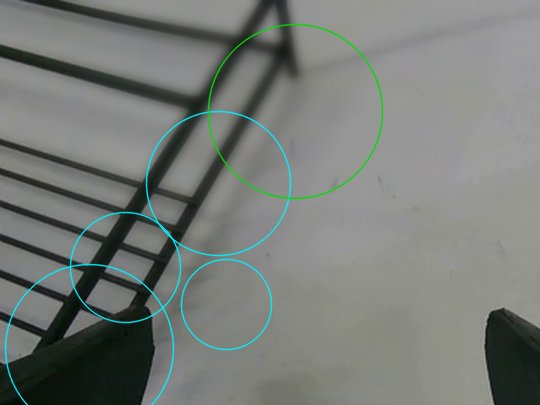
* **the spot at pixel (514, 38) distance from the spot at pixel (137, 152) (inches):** 7.6
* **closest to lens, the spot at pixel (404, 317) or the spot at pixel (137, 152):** spot at pixel (404, 317)
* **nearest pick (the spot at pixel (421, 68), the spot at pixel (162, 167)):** spot at pixel (162, 167)
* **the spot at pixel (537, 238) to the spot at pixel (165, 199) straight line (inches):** 6.3
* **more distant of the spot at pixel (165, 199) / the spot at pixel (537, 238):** spot at pixel (165, 199)
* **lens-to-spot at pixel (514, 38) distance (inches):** 11.2
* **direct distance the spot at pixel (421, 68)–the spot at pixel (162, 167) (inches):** 5.6
